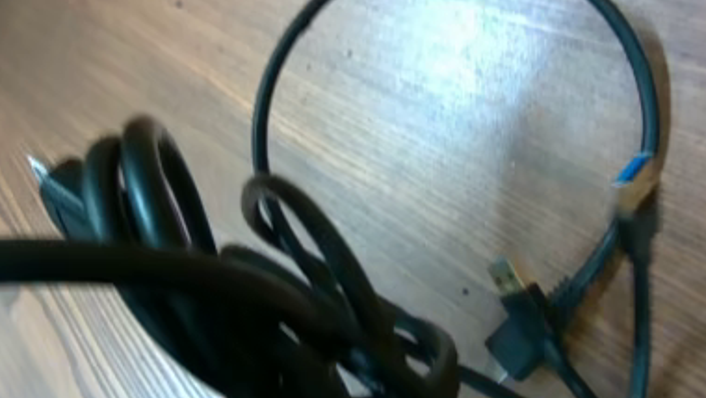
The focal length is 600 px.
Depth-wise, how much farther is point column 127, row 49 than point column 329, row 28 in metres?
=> Roughly 0.118 meters farther from the camera.
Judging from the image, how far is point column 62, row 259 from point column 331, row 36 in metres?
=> 0.278 meters
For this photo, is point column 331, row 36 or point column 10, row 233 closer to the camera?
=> Point column 331, row 36 is closer.
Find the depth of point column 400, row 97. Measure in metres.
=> Looks like 0.300 meters.
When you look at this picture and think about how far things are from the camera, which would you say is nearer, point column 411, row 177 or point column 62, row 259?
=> It's point column 62, row 259.
